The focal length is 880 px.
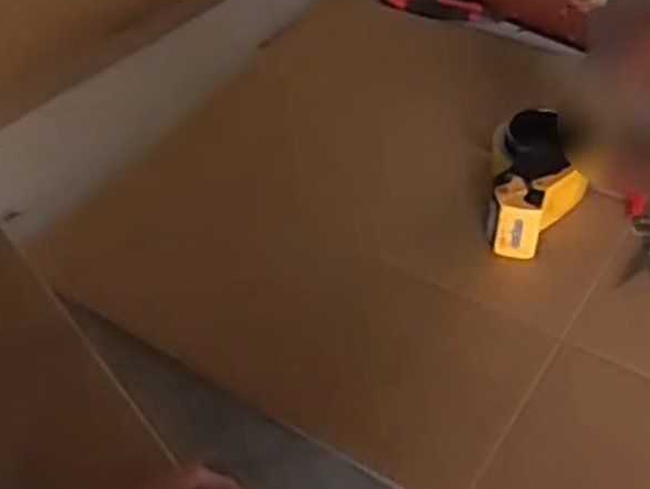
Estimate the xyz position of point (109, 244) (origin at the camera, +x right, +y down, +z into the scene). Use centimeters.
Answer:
(-24.8, 0.0, 101.7)

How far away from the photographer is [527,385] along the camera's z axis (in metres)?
0.733

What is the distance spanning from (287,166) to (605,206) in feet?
1.213

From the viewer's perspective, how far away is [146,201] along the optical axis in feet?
3.414

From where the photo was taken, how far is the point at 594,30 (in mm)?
1069

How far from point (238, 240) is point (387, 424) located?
0.351 metres

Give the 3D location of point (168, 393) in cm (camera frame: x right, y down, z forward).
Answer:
(-13.1, 12.4, 74.5)

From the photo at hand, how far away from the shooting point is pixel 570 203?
0.852 metres

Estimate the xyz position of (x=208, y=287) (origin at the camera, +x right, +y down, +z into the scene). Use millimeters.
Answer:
(-131, 48, 991)

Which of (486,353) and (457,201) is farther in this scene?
(457,201)

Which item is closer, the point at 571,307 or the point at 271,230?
the point at 571,307

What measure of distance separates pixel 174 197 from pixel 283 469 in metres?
0.440

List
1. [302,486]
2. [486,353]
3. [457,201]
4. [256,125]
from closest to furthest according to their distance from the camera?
[302,486] → [486,353] → [457,201] → [256,125]

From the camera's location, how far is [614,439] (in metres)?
0.705

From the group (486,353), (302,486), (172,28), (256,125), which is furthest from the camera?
(172,28)

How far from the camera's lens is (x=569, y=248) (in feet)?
2.757

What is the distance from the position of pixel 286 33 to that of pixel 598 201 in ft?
1.552

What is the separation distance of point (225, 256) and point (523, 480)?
452 mm

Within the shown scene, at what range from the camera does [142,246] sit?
1.014 m

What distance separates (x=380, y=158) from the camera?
1.021m

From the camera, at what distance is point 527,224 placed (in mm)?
812

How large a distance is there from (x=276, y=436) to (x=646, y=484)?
11.36 inches

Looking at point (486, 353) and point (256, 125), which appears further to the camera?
point (256, 125)
